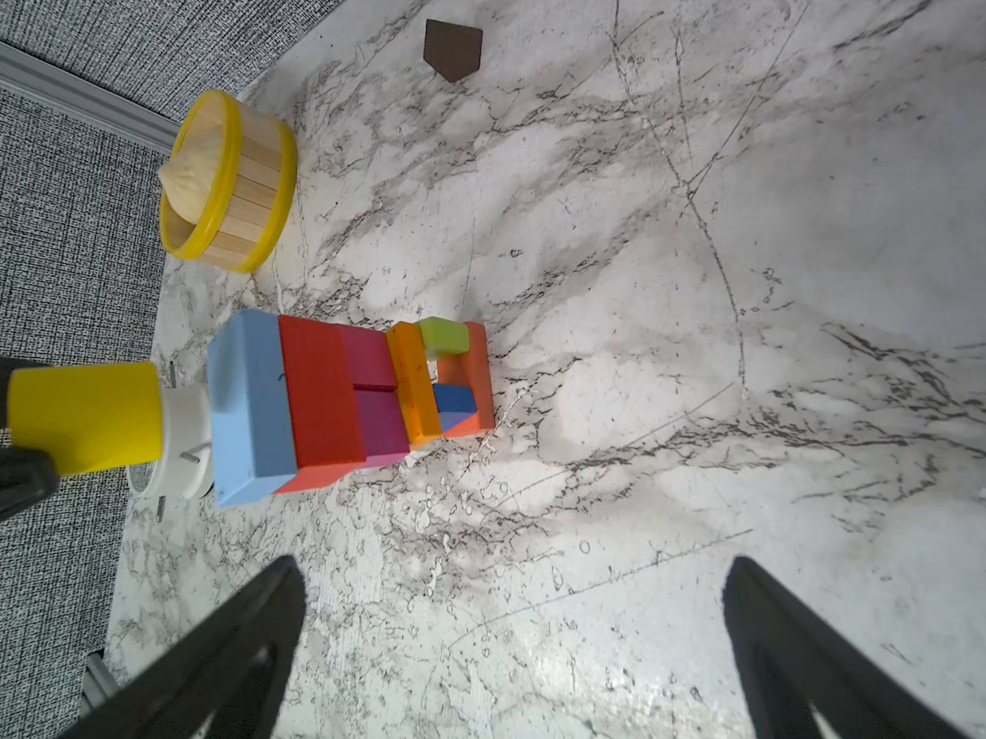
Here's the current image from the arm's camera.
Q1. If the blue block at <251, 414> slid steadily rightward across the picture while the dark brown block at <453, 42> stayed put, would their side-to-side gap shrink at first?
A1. yes

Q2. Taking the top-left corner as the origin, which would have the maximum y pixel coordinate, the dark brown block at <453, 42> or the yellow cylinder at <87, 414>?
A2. the yellow cylinder

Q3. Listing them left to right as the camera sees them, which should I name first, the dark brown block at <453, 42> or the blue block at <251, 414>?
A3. the blue block

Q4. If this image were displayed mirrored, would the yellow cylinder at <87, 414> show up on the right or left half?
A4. right

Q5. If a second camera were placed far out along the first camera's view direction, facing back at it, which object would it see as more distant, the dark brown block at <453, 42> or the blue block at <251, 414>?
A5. the blue block

